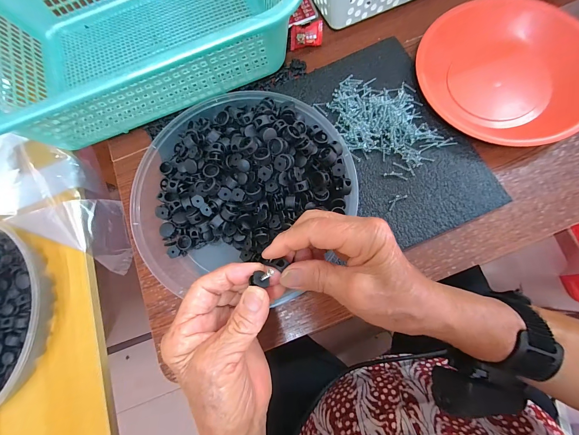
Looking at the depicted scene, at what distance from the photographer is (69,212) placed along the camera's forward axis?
327 millimetres

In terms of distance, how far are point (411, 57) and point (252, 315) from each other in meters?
0.355

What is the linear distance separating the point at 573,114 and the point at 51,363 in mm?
636

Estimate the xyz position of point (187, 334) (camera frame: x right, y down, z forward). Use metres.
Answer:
(-0.068, 0.078, 0.174)

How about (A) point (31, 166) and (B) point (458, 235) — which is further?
(A) point (31, 166)

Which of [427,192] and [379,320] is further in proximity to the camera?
[427,192]

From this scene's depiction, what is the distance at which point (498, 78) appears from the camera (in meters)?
0.322

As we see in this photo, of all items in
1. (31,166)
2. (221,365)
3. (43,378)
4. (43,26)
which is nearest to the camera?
(221,365)

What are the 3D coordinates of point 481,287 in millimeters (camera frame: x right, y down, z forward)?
(303, 110, 410)

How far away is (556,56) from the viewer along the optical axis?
29.8cm

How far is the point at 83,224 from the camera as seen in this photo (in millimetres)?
329

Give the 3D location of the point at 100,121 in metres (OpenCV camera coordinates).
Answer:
(-0.226, -0.114, 0.310)

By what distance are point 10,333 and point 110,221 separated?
0.154 m

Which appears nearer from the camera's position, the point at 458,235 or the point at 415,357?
the point at 458,235

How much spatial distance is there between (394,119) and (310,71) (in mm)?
132

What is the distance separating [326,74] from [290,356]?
0.432 m

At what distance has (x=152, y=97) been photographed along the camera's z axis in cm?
29.9

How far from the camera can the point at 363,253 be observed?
0.552 feet

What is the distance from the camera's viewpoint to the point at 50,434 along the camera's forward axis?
26.9 centimetres

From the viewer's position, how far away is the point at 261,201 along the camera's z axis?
0.272 meters

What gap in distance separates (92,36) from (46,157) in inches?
8.34

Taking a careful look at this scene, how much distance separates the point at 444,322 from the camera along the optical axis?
0.565ft

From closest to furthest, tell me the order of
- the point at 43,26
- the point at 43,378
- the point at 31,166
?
the point at 43,378, the point at 31,166, the point at 43,26
